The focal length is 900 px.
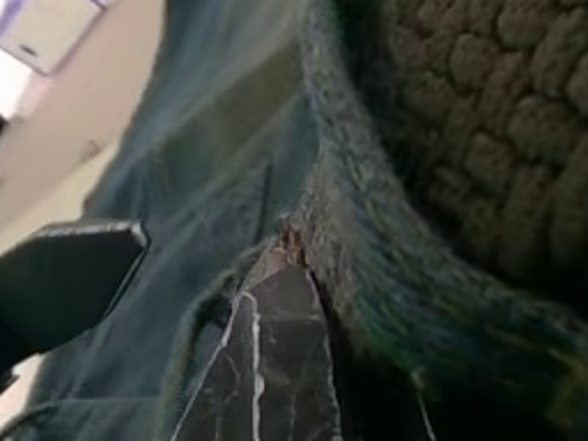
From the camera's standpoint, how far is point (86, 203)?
45.9cm

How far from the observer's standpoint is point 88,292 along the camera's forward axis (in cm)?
22.0

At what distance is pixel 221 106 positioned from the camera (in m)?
0.352

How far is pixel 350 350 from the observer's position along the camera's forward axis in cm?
7.4

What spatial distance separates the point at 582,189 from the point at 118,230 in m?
0.163

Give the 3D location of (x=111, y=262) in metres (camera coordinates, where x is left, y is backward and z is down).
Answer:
(0.043, -0.214, 0.010)

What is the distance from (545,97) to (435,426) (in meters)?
0.025

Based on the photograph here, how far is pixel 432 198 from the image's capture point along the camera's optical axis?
0.066m

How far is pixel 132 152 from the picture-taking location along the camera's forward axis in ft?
1.417

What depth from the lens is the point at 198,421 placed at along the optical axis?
6.8 cm

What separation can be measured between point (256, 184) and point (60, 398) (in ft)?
0.380

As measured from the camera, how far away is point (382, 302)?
68 mm

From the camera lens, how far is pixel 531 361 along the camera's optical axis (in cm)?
6.3

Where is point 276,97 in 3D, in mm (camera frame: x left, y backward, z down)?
(6, -310, -42)

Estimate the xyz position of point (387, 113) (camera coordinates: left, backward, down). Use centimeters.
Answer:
(-0.8, -7.3, -0.9)

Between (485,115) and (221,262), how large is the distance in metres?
0.202
